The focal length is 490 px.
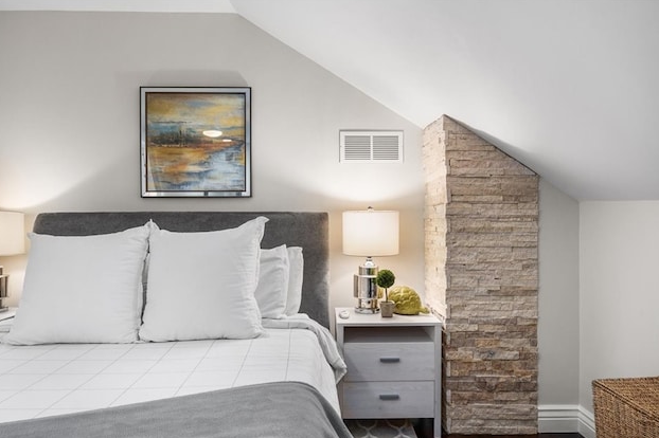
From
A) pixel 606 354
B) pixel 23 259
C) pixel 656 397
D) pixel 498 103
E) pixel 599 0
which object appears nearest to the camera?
pixel 599 0

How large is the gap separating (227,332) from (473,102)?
1.57 m

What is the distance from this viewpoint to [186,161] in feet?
10.3

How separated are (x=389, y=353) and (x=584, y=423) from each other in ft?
3.84

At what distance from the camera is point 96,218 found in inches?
117

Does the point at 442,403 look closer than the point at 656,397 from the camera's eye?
No

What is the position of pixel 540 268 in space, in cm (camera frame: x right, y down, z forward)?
(122, 29, 285)

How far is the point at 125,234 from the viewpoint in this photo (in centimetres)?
248

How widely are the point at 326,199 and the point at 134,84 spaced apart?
142cm

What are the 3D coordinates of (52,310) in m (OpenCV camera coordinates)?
(-1.25, 0.41, 2.23)

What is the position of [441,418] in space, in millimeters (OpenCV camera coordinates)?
(636, 1137, 2803)

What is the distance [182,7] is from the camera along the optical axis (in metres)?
3.10

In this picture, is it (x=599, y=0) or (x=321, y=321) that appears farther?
(x=321, y=321)

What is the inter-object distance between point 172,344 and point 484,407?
172 cm

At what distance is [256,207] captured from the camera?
124 inches

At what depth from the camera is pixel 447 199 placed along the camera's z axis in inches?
107

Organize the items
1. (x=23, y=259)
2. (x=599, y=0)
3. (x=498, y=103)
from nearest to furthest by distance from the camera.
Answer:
(x=599, y=0) < (x=498, y=103) < (x=23, y=259)

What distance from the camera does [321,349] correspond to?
92.4 inches

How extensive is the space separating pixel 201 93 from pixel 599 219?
2.45 meters

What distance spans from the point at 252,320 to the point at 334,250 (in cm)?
100

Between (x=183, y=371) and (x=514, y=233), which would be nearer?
(x=183, y=371)

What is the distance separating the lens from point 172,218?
9.79 feet

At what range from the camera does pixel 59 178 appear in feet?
10.2
